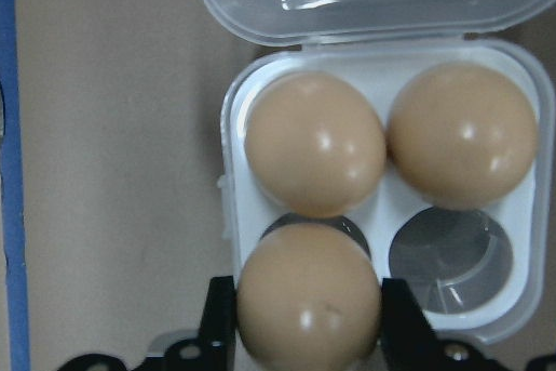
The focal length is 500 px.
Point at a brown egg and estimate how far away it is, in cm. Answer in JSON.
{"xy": [309, 306], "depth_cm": 12.7}
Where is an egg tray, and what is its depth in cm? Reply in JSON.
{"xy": [515, 211], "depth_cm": 16.1}
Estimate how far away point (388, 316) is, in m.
0.133
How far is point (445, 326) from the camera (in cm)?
17.6
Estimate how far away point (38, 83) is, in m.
0.200
